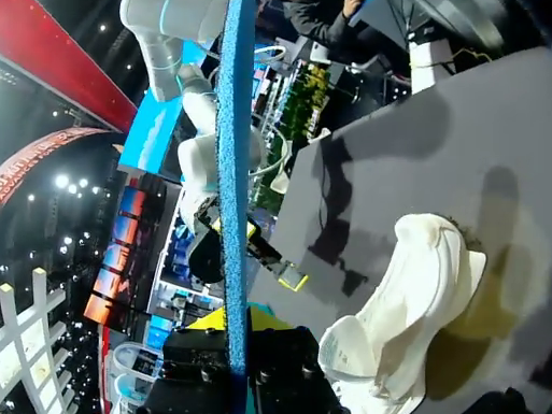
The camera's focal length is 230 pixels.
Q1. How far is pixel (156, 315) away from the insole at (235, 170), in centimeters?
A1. roughly 673.7 centimeters

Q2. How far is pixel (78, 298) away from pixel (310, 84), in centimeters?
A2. roughly 744.6 centimeters

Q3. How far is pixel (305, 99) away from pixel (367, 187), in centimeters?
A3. roughly 234.3 centimeters

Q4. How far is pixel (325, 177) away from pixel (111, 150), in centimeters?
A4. roughly 610.7 centimeters

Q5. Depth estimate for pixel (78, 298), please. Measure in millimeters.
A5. Approximately 4246 millimeters.

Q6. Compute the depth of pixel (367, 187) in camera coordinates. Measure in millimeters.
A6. It's 452 millimeters away.

